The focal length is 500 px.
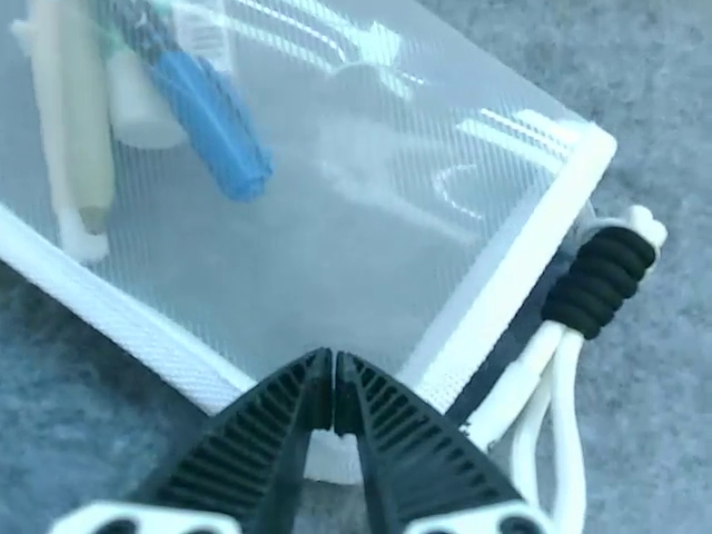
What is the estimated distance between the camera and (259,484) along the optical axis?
8.5cm

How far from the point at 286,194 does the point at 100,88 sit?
61 millimetres

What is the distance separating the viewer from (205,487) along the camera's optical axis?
0.270 feet

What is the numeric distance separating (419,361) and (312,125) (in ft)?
0.27

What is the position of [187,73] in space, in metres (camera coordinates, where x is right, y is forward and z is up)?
(-0.055, 0.151, 0.058)

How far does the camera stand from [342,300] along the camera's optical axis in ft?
0.49

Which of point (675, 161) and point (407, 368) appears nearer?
point (407, 368)

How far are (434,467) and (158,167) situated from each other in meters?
0.12

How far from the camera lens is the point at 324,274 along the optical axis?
152 millimetres

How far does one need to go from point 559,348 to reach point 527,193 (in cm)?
5.0

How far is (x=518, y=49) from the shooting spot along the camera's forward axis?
175 millimetres

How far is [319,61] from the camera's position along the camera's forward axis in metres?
0.16

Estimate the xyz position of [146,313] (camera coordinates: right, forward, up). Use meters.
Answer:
(-0.063, 0.143, -0.013)

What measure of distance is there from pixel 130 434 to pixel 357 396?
7.0cm

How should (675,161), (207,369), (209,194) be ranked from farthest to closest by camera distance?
(675,161)
(209,194)
(207,369)

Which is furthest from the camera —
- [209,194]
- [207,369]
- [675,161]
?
[675,161]

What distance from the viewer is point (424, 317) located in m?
0.15

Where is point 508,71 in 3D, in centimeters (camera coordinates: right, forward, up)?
(4.7, 17.1, 6.7)

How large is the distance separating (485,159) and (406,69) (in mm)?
40

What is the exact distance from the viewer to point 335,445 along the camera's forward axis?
0.424 feet

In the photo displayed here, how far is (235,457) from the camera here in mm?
90

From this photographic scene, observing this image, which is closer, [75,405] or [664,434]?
[75,405]
